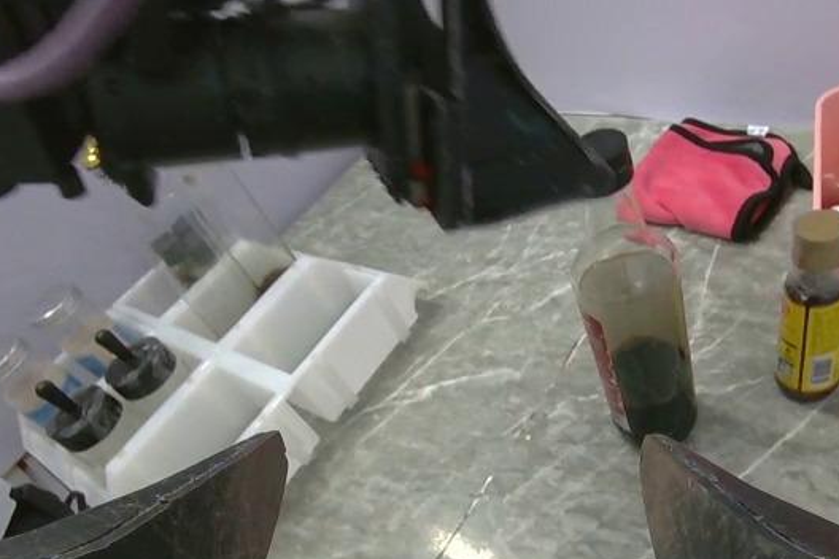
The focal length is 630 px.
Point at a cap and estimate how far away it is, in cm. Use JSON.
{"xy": [820, 229], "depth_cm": 36.0}
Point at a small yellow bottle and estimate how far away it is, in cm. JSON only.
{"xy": [812, 324], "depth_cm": 40.1}
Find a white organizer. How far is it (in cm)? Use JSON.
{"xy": [243, 383], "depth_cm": 59.5}
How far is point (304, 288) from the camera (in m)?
0.66
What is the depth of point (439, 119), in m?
0.24
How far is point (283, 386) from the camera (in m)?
0.55
